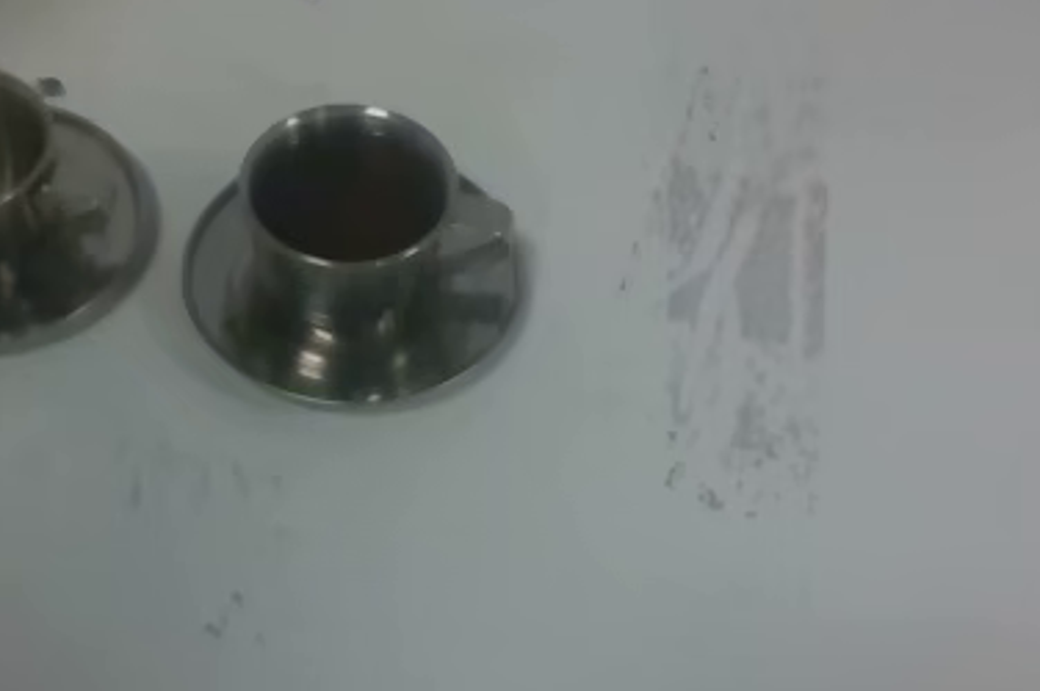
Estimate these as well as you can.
Input: which way must the cup at pixel column 358, row 208 travel sideways to end up centred in the photo?
Output: Right
Input: Is the cup at pixel column 358, row 208 narrow enough for a 33 mm grip? Answer yes or no.
Output: No
